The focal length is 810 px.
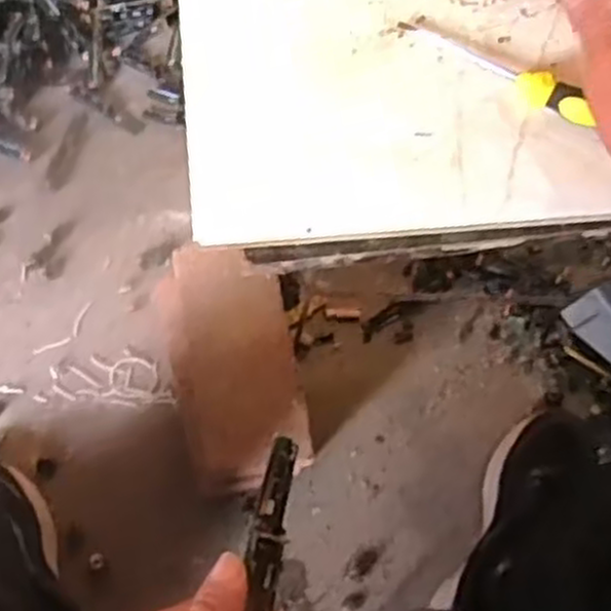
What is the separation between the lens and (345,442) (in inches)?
32.76

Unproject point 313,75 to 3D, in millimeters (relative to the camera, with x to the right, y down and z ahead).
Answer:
(5, -130, 448)

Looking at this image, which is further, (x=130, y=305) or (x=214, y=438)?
(x=130, y=305)

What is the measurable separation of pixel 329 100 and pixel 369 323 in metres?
0.450

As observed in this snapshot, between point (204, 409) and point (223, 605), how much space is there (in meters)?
0.376

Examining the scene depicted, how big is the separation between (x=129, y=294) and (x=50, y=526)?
238 mm

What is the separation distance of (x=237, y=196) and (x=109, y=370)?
45.9 cm

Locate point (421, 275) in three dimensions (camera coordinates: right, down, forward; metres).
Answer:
(0.122, -0.033, 0.873)

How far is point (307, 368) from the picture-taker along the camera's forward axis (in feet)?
2.797

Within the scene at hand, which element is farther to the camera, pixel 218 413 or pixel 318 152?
pixel 218 413

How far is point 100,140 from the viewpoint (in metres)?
0.893

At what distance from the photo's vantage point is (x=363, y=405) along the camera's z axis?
84.7cm

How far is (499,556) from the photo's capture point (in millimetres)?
697

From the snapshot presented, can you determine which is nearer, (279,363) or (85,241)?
(279,363)

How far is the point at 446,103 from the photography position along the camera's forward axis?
0.447 metres

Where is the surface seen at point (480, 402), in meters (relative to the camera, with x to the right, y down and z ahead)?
(0.173, 0.094, 0.844)

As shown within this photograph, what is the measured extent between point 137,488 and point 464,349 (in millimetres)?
358

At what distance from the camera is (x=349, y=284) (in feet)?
2.883

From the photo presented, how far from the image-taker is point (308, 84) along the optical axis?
1.462 ft

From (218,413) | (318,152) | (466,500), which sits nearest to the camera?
(318,152)

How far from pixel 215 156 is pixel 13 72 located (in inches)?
22.22

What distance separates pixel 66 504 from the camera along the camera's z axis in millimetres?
787

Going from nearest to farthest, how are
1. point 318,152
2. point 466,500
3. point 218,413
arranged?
1. point 318,152
2. point 218,413
3. point 466,500
